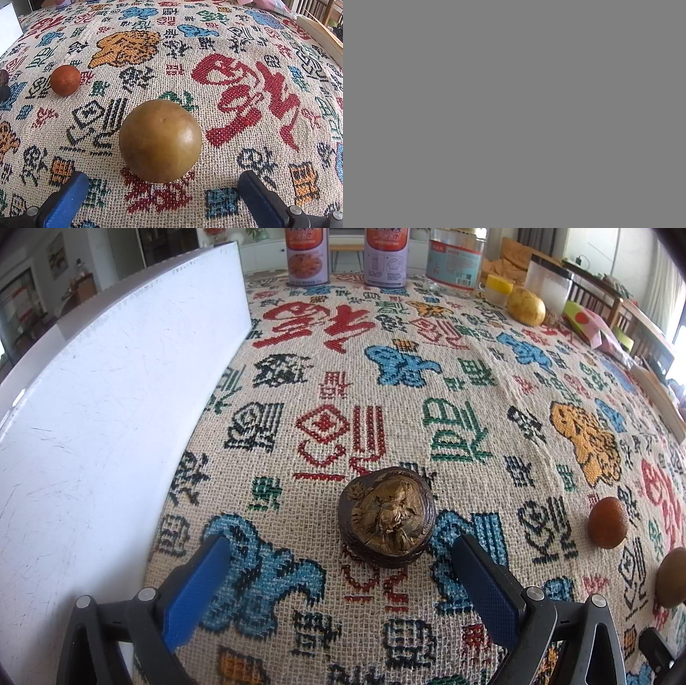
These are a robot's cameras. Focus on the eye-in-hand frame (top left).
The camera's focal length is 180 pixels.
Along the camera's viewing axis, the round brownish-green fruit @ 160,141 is 83 millimetres out.
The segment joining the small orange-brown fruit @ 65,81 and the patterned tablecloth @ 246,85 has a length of 174 millimetres.
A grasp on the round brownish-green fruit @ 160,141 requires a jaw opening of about 44 millimetres.
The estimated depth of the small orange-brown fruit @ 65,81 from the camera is 142 millimetres.
